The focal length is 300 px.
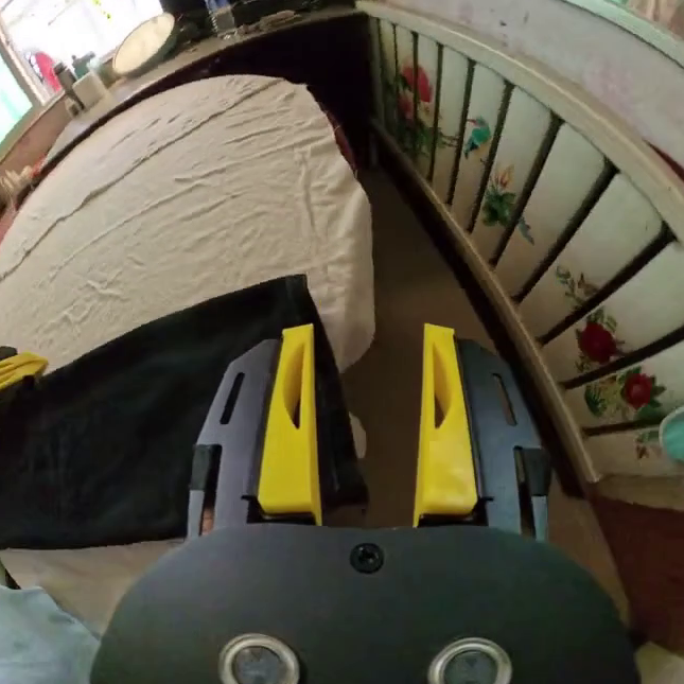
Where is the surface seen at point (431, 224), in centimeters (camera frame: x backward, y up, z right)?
(-116.2, 49.8, 37.3)

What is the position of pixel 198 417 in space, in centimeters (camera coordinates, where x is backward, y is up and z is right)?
(-28.4, -7.8, -14.8)

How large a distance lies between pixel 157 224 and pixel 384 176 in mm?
1313

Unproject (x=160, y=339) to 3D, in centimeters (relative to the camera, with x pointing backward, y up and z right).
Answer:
(-31.4, 0.1, -21.3)

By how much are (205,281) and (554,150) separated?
0.621 meters

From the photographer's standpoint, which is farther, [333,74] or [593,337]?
[333,74]

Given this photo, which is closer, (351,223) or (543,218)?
(351,223)

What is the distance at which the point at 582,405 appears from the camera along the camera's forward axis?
0.571 metres

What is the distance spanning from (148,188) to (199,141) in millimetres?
140

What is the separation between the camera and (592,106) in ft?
0.856

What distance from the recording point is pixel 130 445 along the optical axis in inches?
11.52

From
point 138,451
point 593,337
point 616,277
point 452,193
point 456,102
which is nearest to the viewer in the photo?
point 138,451

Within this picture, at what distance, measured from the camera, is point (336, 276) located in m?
0.324

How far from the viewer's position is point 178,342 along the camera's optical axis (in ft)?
1.019

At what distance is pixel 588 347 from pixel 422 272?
2.638 feet

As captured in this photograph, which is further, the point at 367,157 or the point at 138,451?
the point at 367,157

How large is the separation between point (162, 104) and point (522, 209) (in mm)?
1049

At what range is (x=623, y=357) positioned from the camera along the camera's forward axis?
0.405 meters

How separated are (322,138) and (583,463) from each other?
0.972m

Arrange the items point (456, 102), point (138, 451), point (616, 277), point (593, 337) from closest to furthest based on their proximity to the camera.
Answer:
point (138, 451) → point (616, 277) → point (593, 337) → point (456, 102)

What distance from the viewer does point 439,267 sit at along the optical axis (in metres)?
1.221

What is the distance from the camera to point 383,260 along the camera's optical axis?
4.141ft

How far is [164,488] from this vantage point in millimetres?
271
